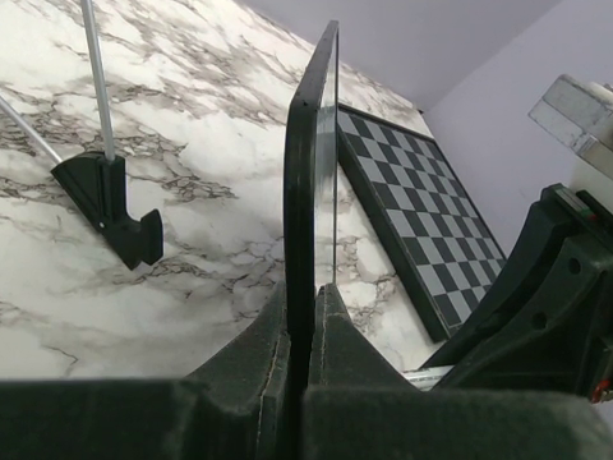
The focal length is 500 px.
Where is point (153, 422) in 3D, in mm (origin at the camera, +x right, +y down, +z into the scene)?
(-11, 13, 35)

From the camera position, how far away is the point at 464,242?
65.6cm

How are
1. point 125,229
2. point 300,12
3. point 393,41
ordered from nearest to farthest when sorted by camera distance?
point 125,229
point 300,12
point 393,41

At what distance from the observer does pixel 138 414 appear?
0.109ft

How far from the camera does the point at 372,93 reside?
80.9 centimetres

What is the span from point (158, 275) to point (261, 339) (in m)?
0.227

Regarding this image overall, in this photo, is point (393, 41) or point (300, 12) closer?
point (300, 12)

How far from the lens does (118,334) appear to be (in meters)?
0.272

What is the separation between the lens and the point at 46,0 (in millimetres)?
381

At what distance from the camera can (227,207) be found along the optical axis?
394mm

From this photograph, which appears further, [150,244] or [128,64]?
[128,64]

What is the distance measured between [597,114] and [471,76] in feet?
2.653

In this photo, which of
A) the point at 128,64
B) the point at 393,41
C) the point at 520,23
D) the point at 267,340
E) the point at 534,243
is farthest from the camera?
the point at 520,23

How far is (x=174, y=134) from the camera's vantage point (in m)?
0.398

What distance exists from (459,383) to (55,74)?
1.060 feet

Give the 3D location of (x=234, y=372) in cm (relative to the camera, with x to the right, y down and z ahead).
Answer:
(-1.2, 2.3, 8.3)

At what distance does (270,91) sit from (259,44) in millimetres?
89

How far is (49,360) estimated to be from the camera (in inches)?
9.44

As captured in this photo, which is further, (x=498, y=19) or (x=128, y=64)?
(x=498, y=19)

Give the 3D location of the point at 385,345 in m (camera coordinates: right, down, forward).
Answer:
(0.069, 0.102, 0.436)

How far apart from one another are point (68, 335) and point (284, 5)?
56.4 centimetres

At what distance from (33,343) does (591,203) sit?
0.889 ft

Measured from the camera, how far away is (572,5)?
82.0 centimetres
